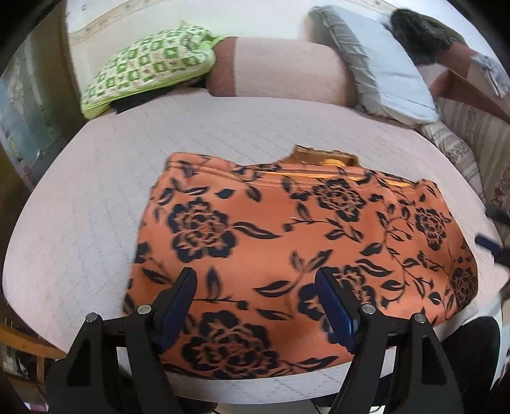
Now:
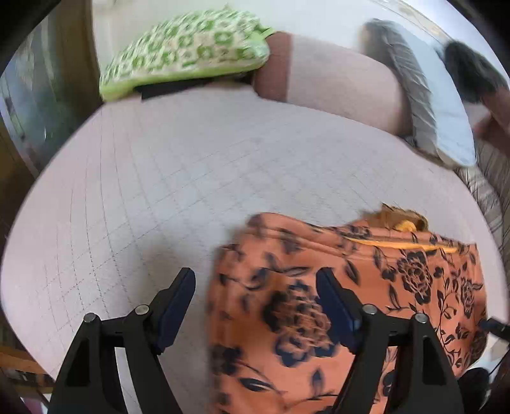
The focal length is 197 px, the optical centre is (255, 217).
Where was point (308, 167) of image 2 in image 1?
[237, 135]
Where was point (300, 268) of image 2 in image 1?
[199, 188]
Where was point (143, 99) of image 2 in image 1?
[118, 112]
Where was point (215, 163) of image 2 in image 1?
[164, 145]
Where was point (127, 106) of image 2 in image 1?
[105, 119]
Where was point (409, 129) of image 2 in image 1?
[356, 97]
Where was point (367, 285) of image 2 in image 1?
[271, 203]
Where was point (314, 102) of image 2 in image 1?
[259, 91]
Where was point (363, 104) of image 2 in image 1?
[305, 83]
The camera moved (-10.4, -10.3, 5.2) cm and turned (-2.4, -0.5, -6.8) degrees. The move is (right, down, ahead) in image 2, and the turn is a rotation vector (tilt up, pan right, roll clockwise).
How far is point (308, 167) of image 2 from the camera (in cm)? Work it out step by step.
Same point in image 1: (237, 135)
Lens distortion: too large to triangulate
Estimated depth ≈ 32.7 cm
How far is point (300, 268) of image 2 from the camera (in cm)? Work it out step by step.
Same point in image 1: (199, 188)
Lens distortion: small
Corrected for the turn = (199, 188) rotated by (2.4, 0.5, 6.8) degrees = (205, 173)
Parallax in x = 205 - 300 = -95 px
Pixels from centre = 205 - 255 = -50 px
Depth = (focal length · move right - pixels from centre · move ahead) / parallax = (197 · (-10.4) - (-50) · 5.2) / (-95) = (-2048.8 - (-260)) / (-95) = -1788.8 / (-95) = 18.8 cm
